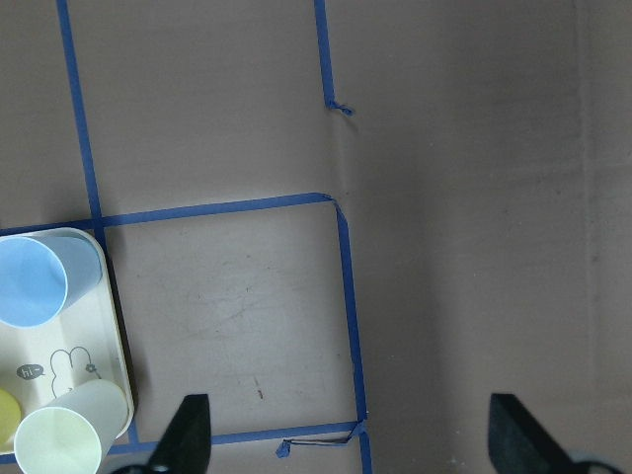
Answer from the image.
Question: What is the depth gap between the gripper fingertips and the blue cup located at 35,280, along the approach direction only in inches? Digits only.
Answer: 10.6

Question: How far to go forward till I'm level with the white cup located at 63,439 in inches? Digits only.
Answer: 10.5

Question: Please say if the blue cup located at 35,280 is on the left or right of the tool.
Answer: left

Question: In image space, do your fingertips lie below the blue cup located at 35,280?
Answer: yes

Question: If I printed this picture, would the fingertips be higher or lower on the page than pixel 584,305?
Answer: lower

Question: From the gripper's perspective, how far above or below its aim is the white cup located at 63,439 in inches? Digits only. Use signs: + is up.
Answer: -6.7

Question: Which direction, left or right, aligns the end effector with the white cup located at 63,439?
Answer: left

